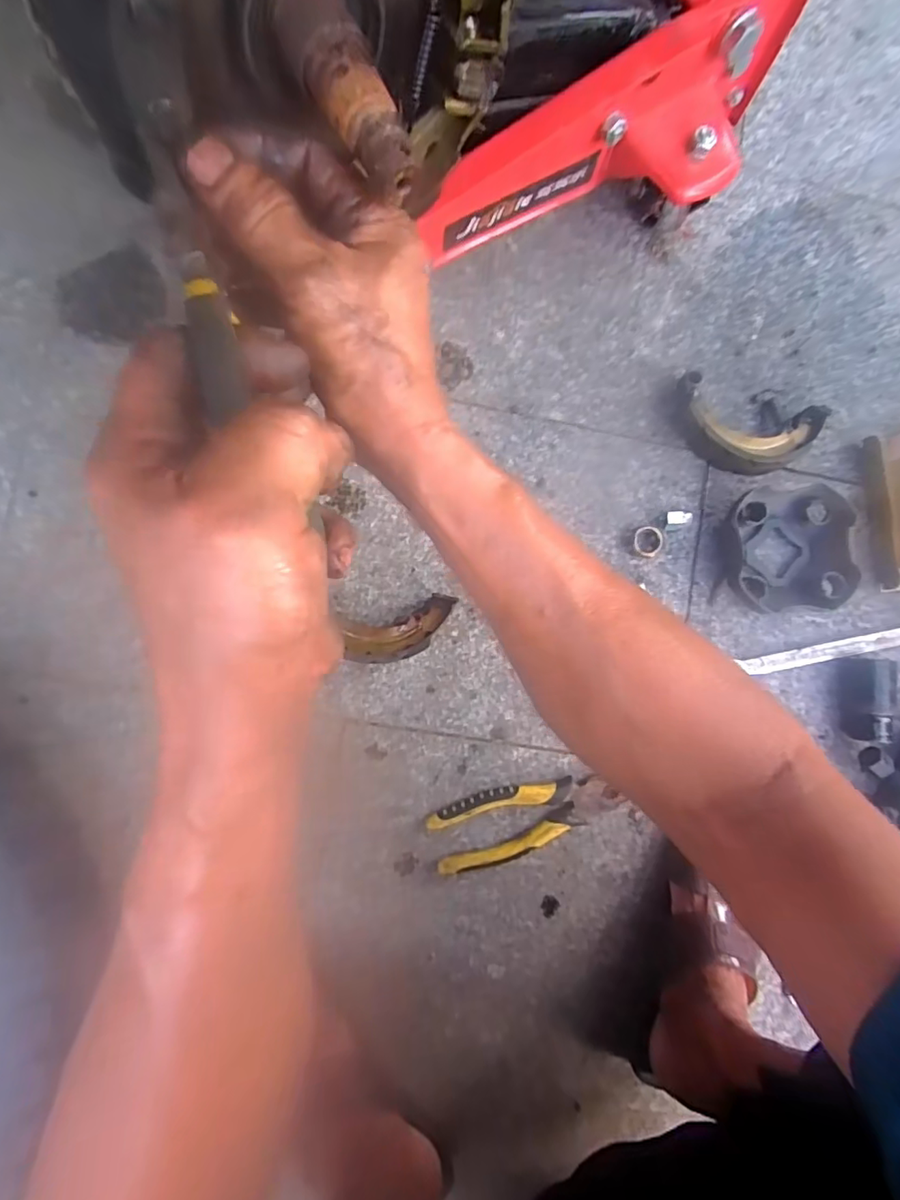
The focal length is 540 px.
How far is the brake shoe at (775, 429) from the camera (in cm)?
51.6
